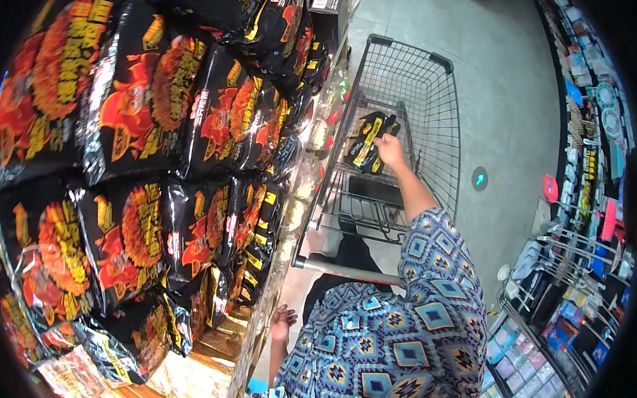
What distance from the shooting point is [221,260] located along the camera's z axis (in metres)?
0.41

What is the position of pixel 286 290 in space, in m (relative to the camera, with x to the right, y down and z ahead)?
(-0.232, 0.666, 1.472)

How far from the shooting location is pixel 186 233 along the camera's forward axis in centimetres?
27.7

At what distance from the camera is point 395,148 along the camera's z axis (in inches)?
22.17

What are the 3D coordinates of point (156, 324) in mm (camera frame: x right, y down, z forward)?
(-283, 219, 250)

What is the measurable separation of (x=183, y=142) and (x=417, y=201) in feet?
1.54

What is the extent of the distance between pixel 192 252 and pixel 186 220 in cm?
5.9

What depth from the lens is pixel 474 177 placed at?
1246 millimetres

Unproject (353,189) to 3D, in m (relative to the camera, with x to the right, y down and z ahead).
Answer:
(0.140, -0.039, 0.850)

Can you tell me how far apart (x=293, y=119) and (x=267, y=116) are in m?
0.11

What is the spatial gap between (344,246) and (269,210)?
0.53 metres

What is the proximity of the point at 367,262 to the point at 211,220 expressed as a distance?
0.65 meters

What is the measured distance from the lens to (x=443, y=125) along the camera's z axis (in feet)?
2.13

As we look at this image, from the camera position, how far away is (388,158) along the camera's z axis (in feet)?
1.85

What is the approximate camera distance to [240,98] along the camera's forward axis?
0.953 feet

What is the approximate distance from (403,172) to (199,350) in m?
0.68

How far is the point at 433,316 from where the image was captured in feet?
0.62

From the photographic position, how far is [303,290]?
1.50 meters
